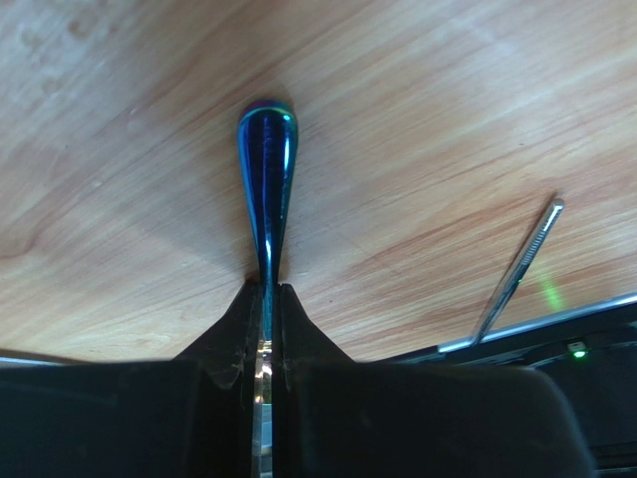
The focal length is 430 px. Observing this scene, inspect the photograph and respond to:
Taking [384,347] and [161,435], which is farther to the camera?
[384,347]

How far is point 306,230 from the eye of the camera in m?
0.12

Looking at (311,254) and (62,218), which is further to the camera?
(311,254)

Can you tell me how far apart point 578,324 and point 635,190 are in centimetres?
16.5

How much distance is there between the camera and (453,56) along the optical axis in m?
0.08

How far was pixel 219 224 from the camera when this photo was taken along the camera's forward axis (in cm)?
10.9

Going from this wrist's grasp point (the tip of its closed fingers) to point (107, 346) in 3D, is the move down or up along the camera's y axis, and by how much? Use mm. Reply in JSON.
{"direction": "down", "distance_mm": 31}

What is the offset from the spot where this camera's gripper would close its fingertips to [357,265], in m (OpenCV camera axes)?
(0.030, -0.007, 0.001)

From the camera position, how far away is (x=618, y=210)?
147mm

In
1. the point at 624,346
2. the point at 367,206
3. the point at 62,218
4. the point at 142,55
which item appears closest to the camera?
the point at 142,55

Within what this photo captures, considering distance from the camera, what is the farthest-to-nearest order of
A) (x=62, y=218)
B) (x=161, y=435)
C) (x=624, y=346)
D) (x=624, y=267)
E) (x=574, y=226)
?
(x=624, y=346), (x=624, y=267), (x=574, y=226), (x=62, y=218), (x=161, y=435)

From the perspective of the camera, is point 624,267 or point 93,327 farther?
point 624,267

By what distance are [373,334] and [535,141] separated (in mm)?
154

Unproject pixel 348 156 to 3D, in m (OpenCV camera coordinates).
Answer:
(0.006, -0.018, 0.095)

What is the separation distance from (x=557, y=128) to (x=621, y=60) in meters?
0.02

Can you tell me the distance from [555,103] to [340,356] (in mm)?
68

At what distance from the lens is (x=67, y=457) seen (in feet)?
0.09

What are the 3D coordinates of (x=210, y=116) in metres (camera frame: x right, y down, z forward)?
(-0.020, -0.022, 0.076)

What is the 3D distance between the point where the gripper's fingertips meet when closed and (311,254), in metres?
0.02

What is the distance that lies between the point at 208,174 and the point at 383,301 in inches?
4.67

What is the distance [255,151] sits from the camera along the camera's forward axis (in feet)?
0.28

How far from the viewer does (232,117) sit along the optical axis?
0.08 meters

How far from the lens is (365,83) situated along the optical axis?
7.7 cm

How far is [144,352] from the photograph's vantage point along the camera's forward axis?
0.20 metres

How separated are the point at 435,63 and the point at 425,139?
0.068ft

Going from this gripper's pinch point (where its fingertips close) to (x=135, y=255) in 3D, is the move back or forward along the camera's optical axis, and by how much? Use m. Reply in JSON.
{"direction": "back", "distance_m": 0.033}

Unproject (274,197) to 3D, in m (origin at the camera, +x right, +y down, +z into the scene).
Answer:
(-0.010, -0.009, 0.097)
